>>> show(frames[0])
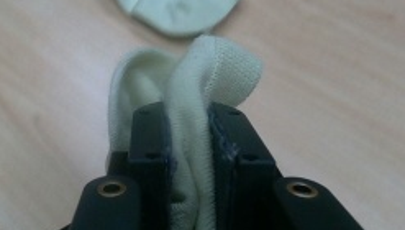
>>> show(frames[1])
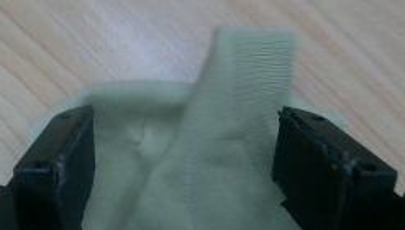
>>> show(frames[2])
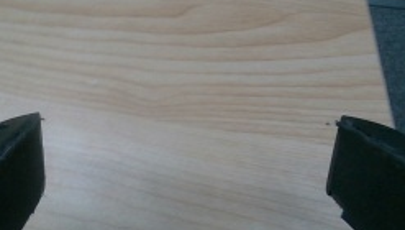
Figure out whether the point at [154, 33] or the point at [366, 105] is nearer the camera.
point at [366, 105]
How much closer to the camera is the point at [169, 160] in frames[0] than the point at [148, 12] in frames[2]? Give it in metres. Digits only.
0.121
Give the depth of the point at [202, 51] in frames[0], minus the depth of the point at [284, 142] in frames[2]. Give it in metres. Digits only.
-0.046
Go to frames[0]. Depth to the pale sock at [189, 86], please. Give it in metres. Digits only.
0.102
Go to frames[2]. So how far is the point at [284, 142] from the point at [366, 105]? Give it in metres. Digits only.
0.042
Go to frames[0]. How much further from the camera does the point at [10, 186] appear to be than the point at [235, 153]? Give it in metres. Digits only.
0.069
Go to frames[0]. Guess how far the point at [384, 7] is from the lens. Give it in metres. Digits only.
0.282
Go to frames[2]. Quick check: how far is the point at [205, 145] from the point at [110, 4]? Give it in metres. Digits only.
0.112
